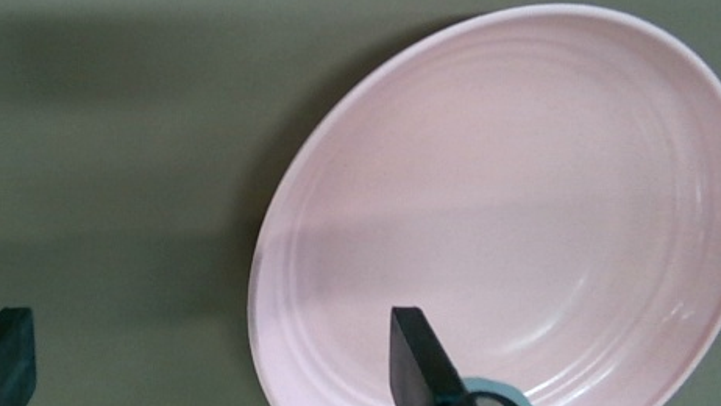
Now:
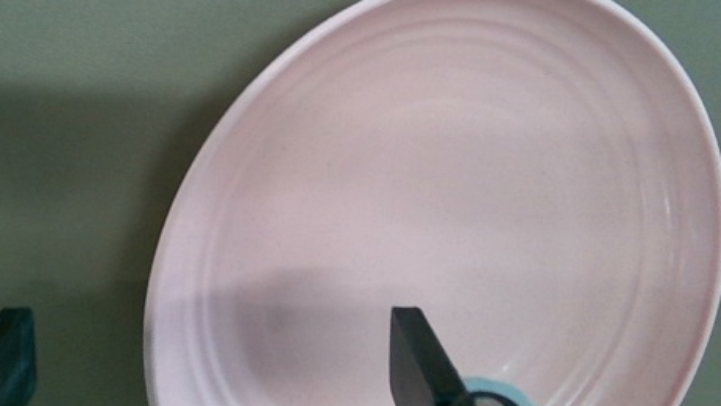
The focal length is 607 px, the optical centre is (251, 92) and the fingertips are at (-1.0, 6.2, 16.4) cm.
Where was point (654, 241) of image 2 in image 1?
[685, 222]
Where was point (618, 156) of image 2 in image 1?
[659, 154]
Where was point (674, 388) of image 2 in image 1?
[693, 352]
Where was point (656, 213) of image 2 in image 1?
[688, 200]
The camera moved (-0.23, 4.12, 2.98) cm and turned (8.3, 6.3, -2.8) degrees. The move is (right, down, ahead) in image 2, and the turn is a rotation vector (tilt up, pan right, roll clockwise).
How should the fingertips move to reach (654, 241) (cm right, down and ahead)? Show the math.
In image 1: (685, 222)
Lens distortion: small
With the camera's turn undone = (685, 222) rotated by (-8.3, -6.3, 2.8) degrees = (598, 324)
Parallax in y = 324 - 241 = 83 px
Pixels from centre = 324 - 92 = 232 px
Depth = (focal length * move down - pixels from centre * move ahead) / parallax = (607 * 4.12 - 232 * 2.98) / 83 = (2500.84 - 691.36) / 83 = 1809.48 / 83 = 21.8 cm
Right of the camera: about 14.7 cm
Down from the camera: about 5.4 cm
Offset = (right, down, depth) - fingertips = (14.7, 5.4, 21.8) - (-1.0, 6.2, 16.4) = (15.7, -0.8, 5.4) cm
Between the fingers? no
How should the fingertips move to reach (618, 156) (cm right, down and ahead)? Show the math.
In image 1: (659, 154)
Lens distortion: small
With the camera's turn undone = (659, 154) rotated by (-8.3, -6.3, 2.8) degrees = (572, 256)
Parallax in y = 256 - 156 = 100 px
Pixels from centre = 256 - 92 = 164 px
Depth = (focal length * move down - pixels from centre * move ahead) / parallax = (607 * 4.12 - 164 * 2.98) / 100 = (2500.84 - 488.72) / 100 = 2012.12 / 100 = 20.1 cm
Right of the camera: about 12.3 cm
Down from the camera: about 2.2 cm
Offset = (right, down, depth) - fingertips = (12.3, 2.2, 20.1) - (-1.0, 6.2, 16.4) = (13.3, -4.0, 3.7) cm
Between the fingers? no
